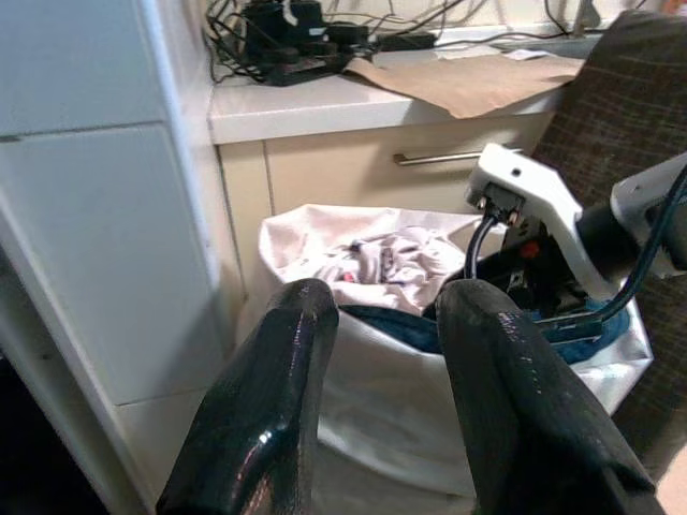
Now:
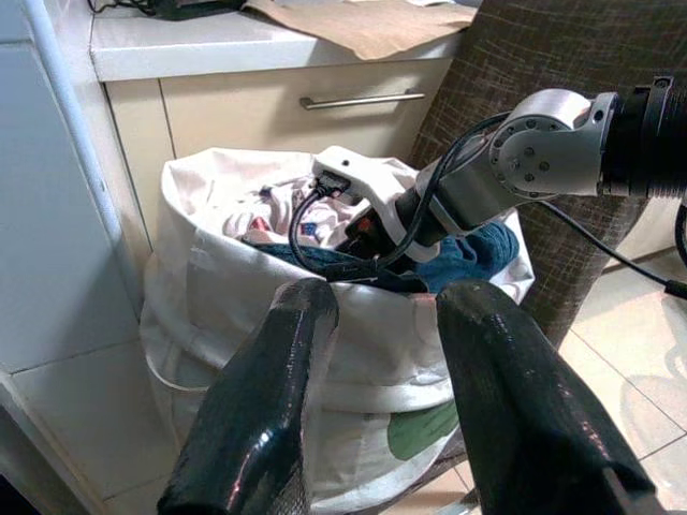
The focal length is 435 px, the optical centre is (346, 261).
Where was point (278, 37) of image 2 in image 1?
[375, 98]
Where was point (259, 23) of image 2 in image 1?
[357, 85]
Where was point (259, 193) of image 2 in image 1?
[348, 248]
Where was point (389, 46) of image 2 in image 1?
[485, 104]
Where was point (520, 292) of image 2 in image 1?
[632, 374]
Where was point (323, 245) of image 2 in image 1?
[410, 305]
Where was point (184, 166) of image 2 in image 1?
[280, 222]
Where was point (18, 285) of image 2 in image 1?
[130, 328]
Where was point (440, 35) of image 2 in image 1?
[541, 91]
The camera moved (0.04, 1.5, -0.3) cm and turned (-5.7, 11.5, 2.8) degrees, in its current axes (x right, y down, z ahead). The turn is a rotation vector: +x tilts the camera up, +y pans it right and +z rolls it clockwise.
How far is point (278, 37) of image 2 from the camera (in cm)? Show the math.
Match in image 1: (375, 98)
Lens distortion: small
Corrected for the turn = (375, 98) rotated by (5.7, -11.5, -2.8) degrees = (277, 46)
Shift in y = 46 - 37 = 9 px, too small to triangulate
Depth ≈ 56.6 cm
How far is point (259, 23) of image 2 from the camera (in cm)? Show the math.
Match in image 1: (357, 85)
Lens distortion: small
Corrected for the turn = (357, 85) rotated by (5.7, -11.5, -2.8) degrees = (257, 30)
Shift in y = 30 - 23 = 7 px, too small to triangulate
Depth ≈ 62.7 cm
